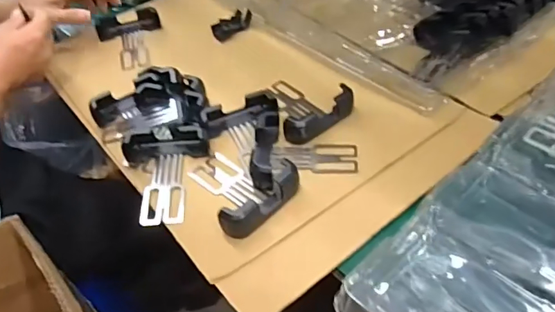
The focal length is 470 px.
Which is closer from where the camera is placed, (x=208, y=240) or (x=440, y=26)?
(x=208, y=240)

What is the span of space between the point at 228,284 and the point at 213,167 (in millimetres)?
151

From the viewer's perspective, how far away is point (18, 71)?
584 millimetres

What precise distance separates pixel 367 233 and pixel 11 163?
591 mm

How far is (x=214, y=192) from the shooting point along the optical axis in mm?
507

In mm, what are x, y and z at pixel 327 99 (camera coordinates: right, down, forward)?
(63, -70, 587)

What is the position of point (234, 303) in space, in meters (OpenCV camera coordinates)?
(-0.039, 0.133, 0.419)

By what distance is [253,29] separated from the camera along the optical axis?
2.326 feet

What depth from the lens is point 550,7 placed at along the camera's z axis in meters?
0.65

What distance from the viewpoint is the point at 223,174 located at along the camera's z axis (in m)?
0.53

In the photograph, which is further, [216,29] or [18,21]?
[216,29]

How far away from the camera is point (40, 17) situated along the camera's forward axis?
2.034 ft

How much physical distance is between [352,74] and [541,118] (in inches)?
8.97

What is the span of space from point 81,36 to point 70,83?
0.498 feet

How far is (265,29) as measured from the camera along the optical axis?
0.70 meters

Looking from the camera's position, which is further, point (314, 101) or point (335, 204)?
point (314, 101)

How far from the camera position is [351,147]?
21.14 inches

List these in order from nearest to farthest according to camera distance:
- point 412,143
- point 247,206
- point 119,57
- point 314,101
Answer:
point 247,206 → point 412,143 → point 314,101 → point 119,57

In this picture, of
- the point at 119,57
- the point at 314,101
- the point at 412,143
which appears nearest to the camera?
the point at 412,143

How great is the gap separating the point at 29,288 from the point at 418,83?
0.53 metres

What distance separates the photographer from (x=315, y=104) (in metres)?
0.59

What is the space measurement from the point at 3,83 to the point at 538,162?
59.6 centimetres

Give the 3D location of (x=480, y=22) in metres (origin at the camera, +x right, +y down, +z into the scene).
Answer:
(0.246, -0.162, 0.577)
